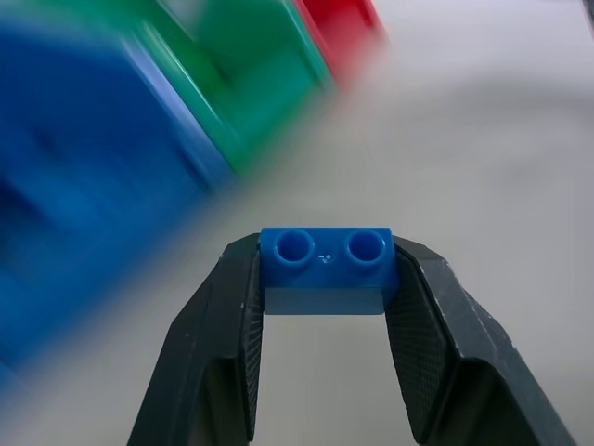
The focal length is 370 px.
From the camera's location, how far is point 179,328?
0.064 metres

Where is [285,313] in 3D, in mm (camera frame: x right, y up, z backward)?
(-3, -24, -98)

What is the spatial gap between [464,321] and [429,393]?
1.5 cm

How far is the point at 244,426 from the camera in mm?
68

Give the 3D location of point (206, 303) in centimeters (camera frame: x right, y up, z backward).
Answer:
(-1.7, -1.5, -6.9)

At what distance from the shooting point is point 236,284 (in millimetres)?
74

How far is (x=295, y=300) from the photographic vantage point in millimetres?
91

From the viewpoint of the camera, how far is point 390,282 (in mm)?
84

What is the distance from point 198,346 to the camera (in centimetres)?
6.2

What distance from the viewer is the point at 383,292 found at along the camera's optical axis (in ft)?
0.280

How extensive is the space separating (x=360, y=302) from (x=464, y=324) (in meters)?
0.031

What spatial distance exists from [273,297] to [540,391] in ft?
0.184

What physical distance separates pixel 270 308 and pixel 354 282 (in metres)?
0.024

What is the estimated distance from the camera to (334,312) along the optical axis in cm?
9.7

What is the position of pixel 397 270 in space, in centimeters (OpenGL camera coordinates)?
(2.4, -1.1, -8.5)

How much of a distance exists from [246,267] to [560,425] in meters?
0.061

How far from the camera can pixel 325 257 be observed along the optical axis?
8.7 cm

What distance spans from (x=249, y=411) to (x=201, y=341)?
1.6cm
